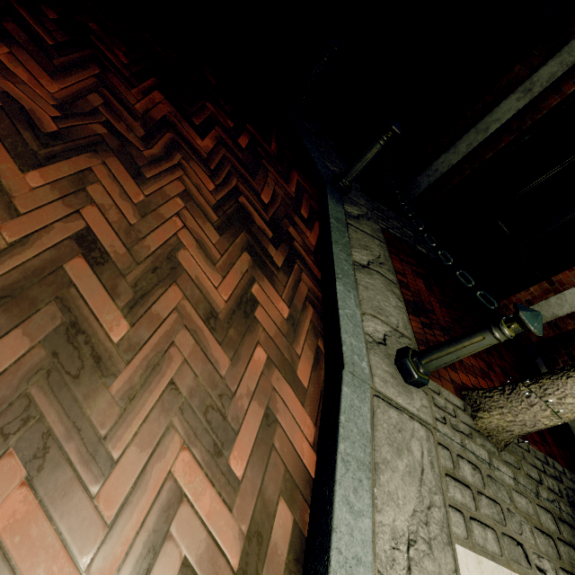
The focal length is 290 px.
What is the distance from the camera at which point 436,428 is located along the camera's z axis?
2041 mm

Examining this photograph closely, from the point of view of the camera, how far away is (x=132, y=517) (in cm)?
100

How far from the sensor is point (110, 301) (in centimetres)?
134

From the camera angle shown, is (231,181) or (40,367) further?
(231,181)

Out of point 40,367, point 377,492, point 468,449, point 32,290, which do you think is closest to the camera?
point 40,367

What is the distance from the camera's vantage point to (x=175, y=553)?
101 centimetres

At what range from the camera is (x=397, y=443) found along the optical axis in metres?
1.74

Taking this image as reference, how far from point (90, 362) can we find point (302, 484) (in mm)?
1130

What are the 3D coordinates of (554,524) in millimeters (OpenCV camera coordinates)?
(2164, 1917, 2328)

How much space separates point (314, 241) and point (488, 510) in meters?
2.39

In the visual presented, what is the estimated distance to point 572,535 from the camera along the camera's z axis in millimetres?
2408

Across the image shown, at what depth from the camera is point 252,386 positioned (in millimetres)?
1545

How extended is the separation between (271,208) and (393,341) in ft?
5.16

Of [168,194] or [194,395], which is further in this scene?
[168,194]

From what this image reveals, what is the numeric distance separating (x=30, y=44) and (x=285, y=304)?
2.46m

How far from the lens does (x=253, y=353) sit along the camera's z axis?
167 centimetres

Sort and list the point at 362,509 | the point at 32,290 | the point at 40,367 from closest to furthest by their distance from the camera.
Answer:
the point at 40,367
the point at 32,290
the point at 362,509

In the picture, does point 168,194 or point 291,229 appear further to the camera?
point 291,229

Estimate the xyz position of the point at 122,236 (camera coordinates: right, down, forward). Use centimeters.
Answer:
(-90, -28, 157)

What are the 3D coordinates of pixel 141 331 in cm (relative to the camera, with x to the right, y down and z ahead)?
(-69, 21, 136)

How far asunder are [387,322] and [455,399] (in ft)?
2.83

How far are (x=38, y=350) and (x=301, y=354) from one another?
1.33 m

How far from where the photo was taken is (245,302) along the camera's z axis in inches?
72.7
